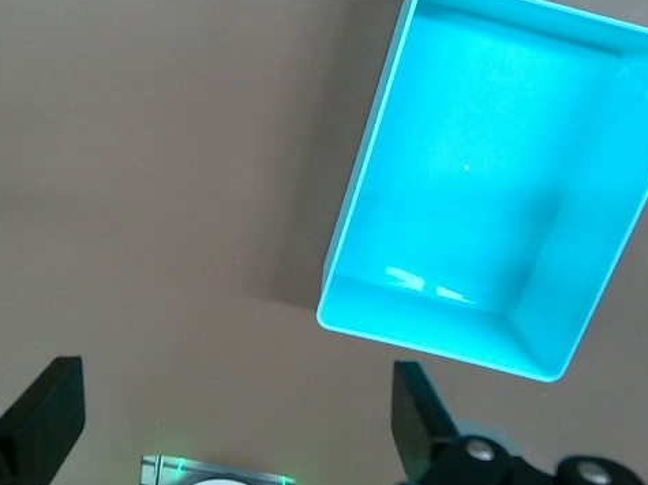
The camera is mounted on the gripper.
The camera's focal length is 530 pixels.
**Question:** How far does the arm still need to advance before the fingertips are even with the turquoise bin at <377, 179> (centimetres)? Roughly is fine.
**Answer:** 39

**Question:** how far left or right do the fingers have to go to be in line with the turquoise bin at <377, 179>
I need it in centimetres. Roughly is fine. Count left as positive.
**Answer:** -12

